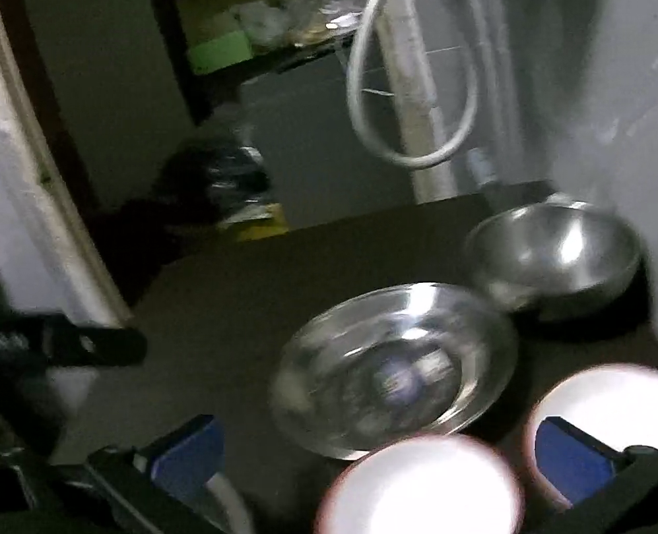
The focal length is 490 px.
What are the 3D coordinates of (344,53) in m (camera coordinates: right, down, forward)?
(0.025, -0.488, 1.046)

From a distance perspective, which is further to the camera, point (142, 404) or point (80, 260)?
point (80, 260)

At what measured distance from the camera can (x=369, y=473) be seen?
218mm

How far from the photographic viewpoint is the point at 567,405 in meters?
0.213

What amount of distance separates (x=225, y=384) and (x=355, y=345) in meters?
0.107

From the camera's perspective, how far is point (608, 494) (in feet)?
0.210

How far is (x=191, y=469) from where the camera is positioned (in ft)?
0.337

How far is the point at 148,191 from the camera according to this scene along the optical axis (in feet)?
5.836

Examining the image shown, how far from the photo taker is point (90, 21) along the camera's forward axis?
58.76 inches

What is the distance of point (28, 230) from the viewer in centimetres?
87.7

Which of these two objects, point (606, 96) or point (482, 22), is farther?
point (482, 22)

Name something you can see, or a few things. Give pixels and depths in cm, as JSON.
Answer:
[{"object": "shallow steel plate", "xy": [393, 368], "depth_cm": 32.7}, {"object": "rounded steel bowl", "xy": [554, 258], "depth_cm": 33.6}]

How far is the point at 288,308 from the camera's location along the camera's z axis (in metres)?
0.436

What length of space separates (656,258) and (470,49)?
1.537 feet

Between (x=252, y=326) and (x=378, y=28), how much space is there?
1.726ft

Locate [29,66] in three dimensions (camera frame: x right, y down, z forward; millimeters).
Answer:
(-627, -421, 813)

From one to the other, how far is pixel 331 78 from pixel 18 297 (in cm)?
87.5

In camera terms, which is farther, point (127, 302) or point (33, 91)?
point (127, 302)
